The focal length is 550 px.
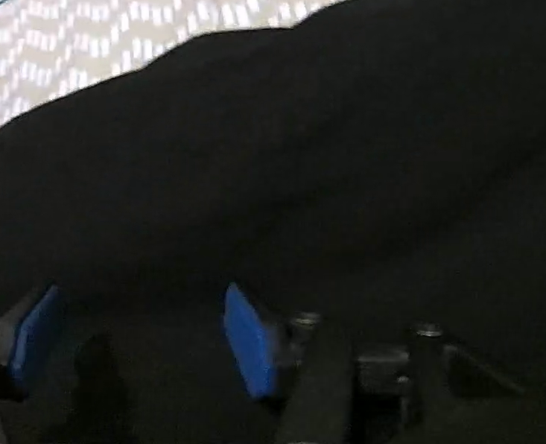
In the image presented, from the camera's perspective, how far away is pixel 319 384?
3.03 inches

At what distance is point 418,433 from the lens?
0.209 feet

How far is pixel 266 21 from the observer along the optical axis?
24.2 centimetres

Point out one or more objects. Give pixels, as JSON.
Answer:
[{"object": "black pants", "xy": [337, 147]}]

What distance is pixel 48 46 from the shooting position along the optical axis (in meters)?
0.305
